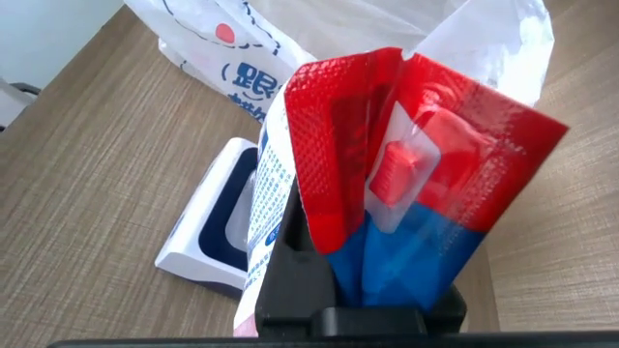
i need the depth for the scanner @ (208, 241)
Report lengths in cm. 19.6 centimetres.
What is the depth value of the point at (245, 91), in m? 0.258 metres.
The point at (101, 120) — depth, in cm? 21.5 centimetres.
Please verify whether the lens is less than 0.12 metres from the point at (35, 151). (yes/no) No.
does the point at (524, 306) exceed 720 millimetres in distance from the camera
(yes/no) No.
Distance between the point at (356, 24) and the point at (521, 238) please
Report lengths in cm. 30.0 centimetres.
